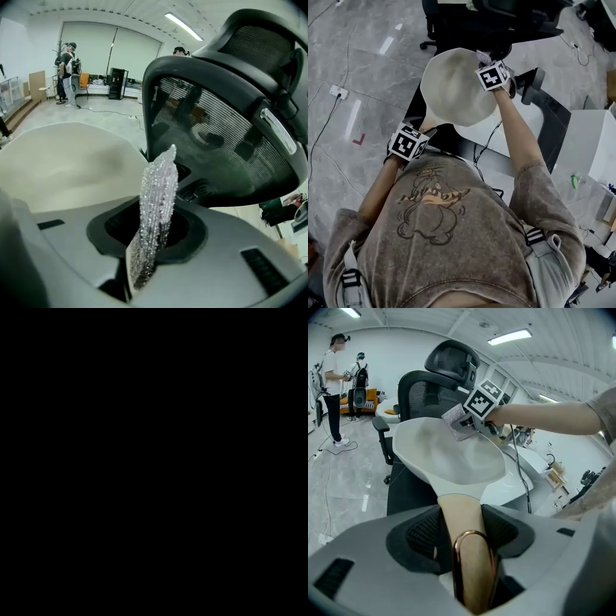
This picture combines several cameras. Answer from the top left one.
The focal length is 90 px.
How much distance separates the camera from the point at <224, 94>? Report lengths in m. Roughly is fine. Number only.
0.10
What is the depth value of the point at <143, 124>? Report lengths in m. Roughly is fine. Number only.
2.13
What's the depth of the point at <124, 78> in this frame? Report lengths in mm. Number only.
2444
